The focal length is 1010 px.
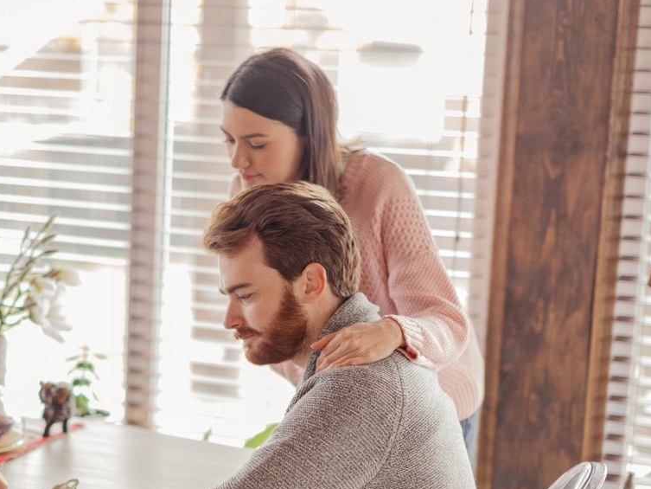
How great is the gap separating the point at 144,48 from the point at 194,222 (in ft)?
1.68

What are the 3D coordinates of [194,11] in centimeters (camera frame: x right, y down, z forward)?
(-36, -64, 276)

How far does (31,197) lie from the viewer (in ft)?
9.66

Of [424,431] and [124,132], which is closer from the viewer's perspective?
[424,431]

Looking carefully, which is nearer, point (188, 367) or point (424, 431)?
point (424, 431)

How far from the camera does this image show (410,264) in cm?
205

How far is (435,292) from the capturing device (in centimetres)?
202

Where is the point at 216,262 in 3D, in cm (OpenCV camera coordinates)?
(-31, 5, 283)

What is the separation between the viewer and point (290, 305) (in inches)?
64.0

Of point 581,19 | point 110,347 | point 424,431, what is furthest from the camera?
point 110,347

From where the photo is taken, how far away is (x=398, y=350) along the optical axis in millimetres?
1571

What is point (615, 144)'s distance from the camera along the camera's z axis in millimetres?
2517

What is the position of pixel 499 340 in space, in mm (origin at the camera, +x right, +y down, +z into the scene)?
(440, 244, 2608)

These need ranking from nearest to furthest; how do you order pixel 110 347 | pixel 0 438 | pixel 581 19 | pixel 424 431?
pixel 424 431, pixel 0 438, pixel 581 19, pixel 110 347

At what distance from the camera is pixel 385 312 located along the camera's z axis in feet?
6.94

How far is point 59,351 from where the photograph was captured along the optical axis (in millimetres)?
2990

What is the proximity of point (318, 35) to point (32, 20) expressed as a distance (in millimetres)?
856

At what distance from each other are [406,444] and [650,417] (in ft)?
4.43

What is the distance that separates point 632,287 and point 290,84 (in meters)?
1.08

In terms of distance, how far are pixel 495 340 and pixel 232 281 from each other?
114 centimetres

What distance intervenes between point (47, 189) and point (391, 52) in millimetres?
1083

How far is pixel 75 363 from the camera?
295 centimetres

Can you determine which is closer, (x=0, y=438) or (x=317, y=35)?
(x=0, y=438)
